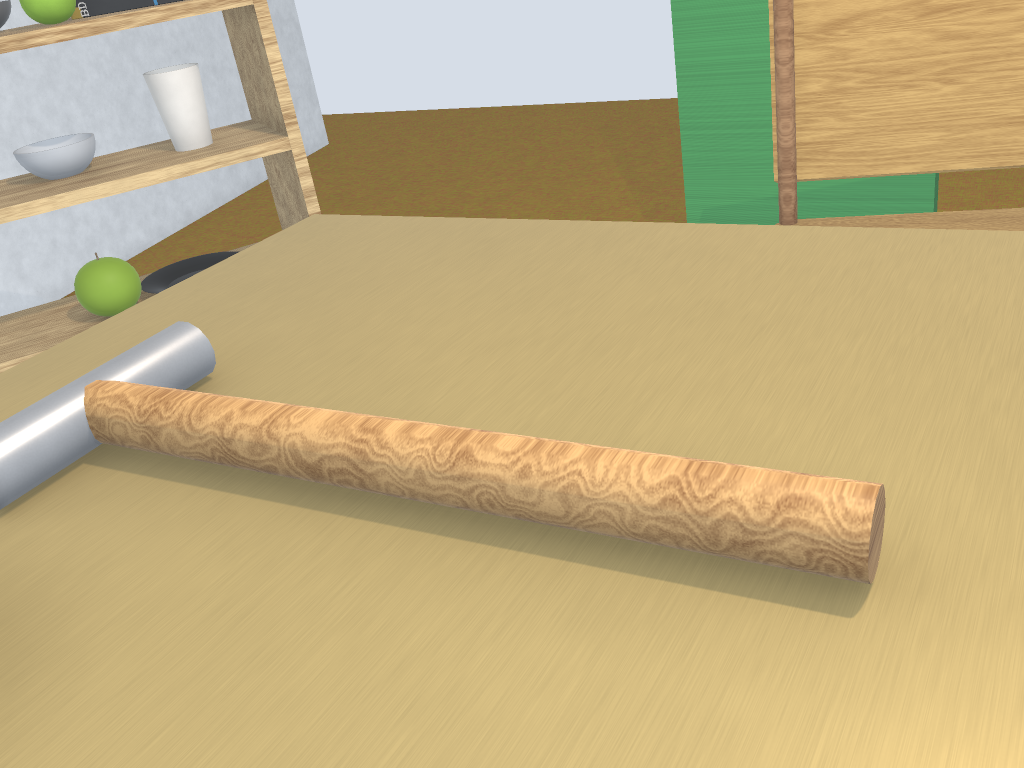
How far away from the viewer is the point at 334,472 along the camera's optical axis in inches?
11.93

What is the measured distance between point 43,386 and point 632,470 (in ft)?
1.026

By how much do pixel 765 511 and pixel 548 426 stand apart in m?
0.112

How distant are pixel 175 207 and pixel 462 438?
387.7 cm

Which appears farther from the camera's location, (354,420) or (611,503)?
(354,420)

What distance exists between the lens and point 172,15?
44.62 inches

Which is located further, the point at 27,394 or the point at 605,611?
the point at 27,394

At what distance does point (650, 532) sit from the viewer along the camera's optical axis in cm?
25.3

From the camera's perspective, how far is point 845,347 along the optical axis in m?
0.352

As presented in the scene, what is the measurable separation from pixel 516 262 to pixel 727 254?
0.353ft

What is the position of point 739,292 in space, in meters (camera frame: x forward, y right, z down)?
(0.412, 0.099, -0.040)

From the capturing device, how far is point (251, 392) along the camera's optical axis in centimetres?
39.8

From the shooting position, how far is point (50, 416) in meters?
0.350

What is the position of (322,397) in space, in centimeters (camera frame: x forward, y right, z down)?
(38.3, -7.7, 0.5)

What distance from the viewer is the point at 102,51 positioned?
3.461 meters

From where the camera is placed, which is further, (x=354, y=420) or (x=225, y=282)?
(x=225, y=282)

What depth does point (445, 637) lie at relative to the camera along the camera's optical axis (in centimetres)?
24.5
